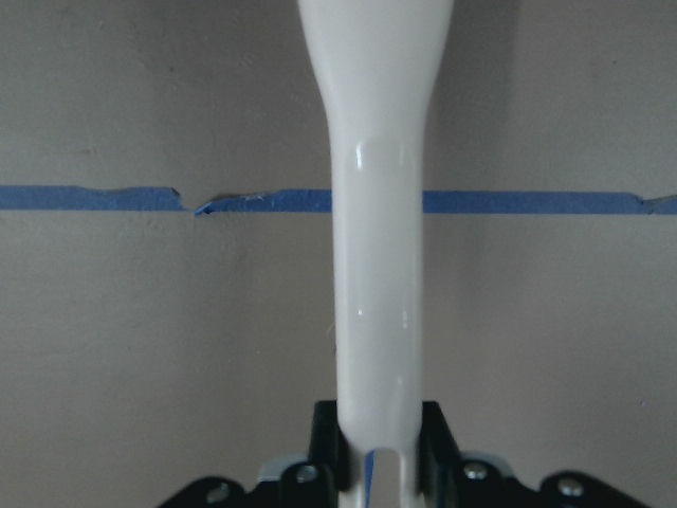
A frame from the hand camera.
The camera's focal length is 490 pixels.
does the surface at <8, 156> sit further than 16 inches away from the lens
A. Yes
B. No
B
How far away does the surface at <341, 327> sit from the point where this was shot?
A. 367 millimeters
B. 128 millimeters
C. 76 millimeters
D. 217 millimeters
B
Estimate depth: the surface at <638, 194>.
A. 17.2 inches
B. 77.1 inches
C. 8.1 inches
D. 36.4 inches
C
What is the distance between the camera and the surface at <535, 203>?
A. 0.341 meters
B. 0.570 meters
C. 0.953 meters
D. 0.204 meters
D
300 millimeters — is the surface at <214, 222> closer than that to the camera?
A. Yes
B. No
A
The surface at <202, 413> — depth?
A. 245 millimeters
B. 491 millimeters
A
